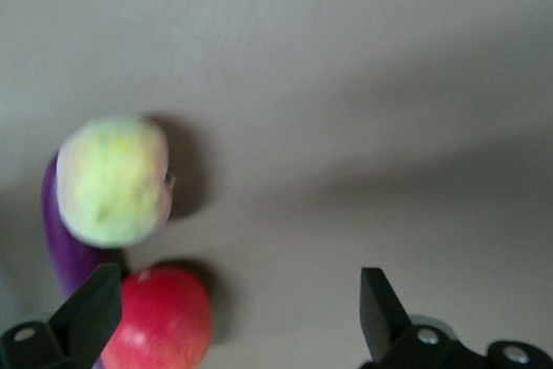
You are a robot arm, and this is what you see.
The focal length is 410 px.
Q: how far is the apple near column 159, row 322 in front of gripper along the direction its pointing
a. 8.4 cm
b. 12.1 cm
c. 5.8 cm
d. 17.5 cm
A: a
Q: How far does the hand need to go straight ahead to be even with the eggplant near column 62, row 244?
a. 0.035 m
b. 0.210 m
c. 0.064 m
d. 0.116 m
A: d
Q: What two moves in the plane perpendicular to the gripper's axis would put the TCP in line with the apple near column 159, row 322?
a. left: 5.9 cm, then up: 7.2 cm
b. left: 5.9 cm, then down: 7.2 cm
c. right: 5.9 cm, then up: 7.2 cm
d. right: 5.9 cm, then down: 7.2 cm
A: b
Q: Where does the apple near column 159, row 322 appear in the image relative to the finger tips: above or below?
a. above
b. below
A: b
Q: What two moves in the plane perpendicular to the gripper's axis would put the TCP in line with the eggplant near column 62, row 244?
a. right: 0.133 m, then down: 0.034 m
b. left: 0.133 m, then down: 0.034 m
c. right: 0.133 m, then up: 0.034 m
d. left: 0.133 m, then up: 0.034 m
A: b
